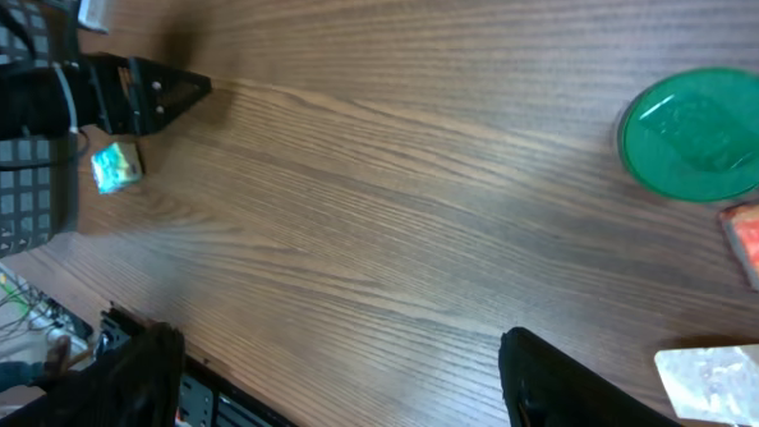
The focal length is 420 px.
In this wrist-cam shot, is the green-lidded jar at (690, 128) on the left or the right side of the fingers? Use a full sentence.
From the hand's current position, the green-lidded jar at (690, 128) is to the right.
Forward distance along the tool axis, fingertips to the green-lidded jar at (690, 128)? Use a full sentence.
The remaining forward travel before the fingers are even with the green-lidded jar at (690, 128) is 12.6 cm.
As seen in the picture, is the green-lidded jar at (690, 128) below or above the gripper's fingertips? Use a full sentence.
The green-lidded jar at (690, 128) appears above the gripper's fingertips in the picture.
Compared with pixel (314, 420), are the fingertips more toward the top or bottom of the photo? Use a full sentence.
The fingertips are closer to the top edge than pixel (314, 420).
